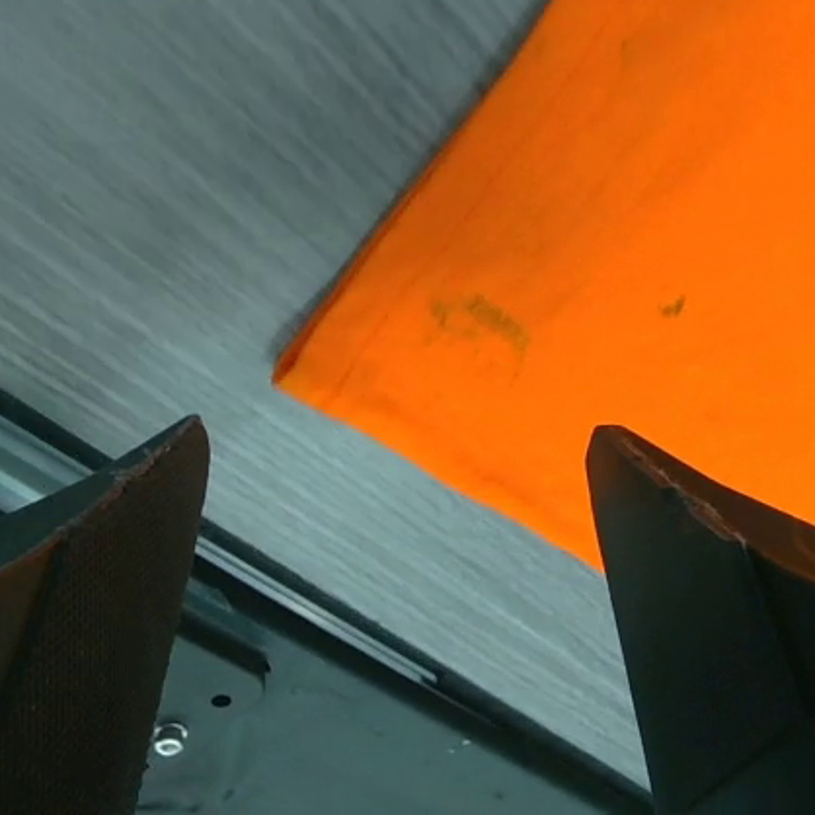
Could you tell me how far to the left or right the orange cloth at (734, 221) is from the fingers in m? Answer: 0.082 metres to the right
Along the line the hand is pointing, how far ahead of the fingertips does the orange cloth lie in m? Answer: 0.064 metres
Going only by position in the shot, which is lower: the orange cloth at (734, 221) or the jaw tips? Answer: the jaw tips
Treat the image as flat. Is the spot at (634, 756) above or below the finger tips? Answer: below
